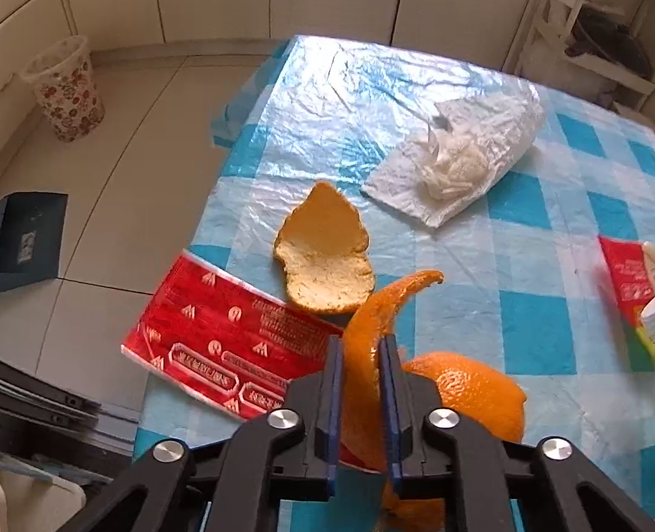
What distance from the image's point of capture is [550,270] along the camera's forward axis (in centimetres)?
22.8

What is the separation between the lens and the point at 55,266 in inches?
26.47

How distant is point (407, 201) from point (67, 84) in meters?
0.99

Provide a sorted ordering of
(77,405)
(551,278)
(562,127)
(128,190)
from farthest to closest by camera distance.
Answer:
(128,190)
(77,405)
(562,127)
(551,278)

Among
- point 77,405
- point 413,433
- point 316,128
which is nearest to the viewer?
point 413,433

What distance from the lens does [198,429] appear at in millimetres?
166

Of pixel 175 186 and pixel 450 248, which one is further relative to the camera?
pixel 175 186

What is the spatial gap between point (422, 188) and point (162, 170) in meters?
0.76

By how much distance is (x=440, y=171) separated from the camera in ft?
0.80

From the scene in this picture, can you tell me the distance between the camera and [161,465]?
0.193 ft

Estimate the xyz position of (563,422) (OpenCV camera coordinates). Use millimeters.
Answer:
(138, 96, 175)

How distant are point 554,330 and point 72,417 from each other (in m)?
0.67

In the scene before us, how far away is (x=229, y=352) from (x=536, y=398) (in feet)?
0.58

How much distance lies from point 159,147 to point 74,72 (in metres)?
0.34

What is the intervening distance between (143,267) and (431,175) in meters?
0.64

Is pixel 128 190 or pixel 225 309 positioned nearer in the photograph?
pixel 225 309

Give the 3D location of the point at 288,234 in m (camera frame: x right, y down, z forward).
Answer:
(-0.023, -0.018, 0.220)

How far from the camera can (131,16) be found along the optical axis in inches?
34.96

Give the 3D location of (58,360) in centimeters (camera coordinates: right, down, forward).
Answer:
(-53.7, 19.0, 58.0)

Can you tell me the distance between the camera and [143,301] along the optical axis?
658 millimetres

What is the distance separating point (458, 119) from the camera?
282mm

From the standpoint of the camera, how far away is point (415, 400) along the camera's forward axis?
3.31 inches

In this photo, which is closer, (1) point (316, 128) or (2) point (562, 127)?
(1) point (316, 128)
